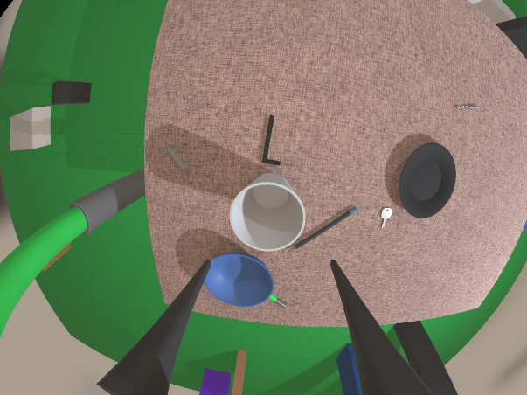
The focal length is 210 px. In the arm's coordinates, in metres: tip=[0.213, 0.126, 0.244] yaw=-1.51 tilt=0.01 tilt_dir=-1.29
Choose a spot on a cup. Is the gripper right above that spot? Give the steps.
Cup: at (267, 213)
Where the gripper would land: (275, 188)
Error right in the picture ≈ -0.012 m
Error up in the picture ≈ -0.037 m
Picture right, in the arm's axes = (cos(yaw), sin(yaw)) = (cos(-1.51), sin(-1.51)) = (0.061, -0.998)
Picture up, in the arm's axes = (-sin(yaw), cos(yaw)) = (0.998, 0.061)
Move = error right × picture right + error up × picture up = -0.012 × (0.061, -0.998) + (-0.037) × (0.998, 0.061) = (-0.038, 0.010) m
Target = tip + move = (0.213, 0.126) + (-0.038, 0.010) = (0.175, 0.136) m
Length of the move = √((-0.038)² + 0.010²) = 0.039 m
Lined up (within 0.02 m)? 0.039 ≥ 0.02, so no
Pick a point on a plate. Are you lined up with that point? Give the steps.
Plate: at (427, 180)
Where the gripper would land: (275, 188)
Error right in the picture ≈ 0.293 m
Error up in the picture ≈ 0.017 m
Picture right, in the arm's axes = (cos(yaw), sin(yaw)) = (cos(-1.51), sin(-1.51)) = (0.061, -0.998)
Picture up, in the arm's axes = (-sin(yaw), cos(yaw)) = (0.998, 0.061)
Move = error right × picture right + error up × picture up = 0.293 × (0.061, -0.998) + 0.017 × (0.998, 0.061) = (0.035, -0.291) m
Target = tip + move = (0.213, 0.126) + (0.035, -0.291) = (0.248, -0.165) m
Length of the move = √(0.035² + (-0.291)²) = 0.293 m
Lined up (within 0.02 m)? 0.293 ≥ 0.02, so no
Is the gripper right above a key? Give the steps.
Key: at (385, 214)
Where the gripper would land: (275, 188)
Error right in the picture ≈ 0.206 m
Error up in the picture ≈ -0.052 m
Picture right, in the arm's axes = (cos(yaw), sin(yaw)) = (cos(-1.51), sin(-1.51)) = (0.061, -0.998)
Picture up, in the arm's axes = (-sin(yaw), cos(yaw)) = (0.998, 0.061)
Move = error right × picture right + error up × picture up = 0.206 × (0.061, -0.998) + (-0.052) × (0.998, 0.061) = (-0.039, -0.209) m
Target = tip + move = (0.213, 0.126) + (-0.039, -0.209) = (0.174, -0.083) m
Length of the move = √((-0.039)² + (-0.209)²) = 0.213 m
Lined up (within 0.02 m)? 0.213 ≥ 0.02, so no
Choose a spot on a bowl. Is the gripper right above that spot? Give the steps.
Bowl: at (239, 280)
Where the gripper would land: (275, 188)
Error right in the picture ≈ -0.079 m
Error up in the picture ≈ -0.196 m
Picture right, in the arm's axes = (cos(yaw), sin(yaw)) = (cos(-1.51), sin(-1.51)) = (0.061, -0.998)
Picture up, in the arm's axes = (-sin(yaw), cos(yaw)) = (0.998, 0.061)
Move = error right × picture right + error up × picture up = -0.079 × (0.061, -0.998) + (-0.196) × (0.998, 0.061) = (-0.200, 0.067) m
Target = tip + move = (0.213, 0.126) + (-0.200, 0.067) = (0.013, 0.193) m
Length of the move = √((-0.200)² + 0.067²) = 0.211 m
Lined up (within 0.02 m)? 0.211 ≥ 0.02, so no
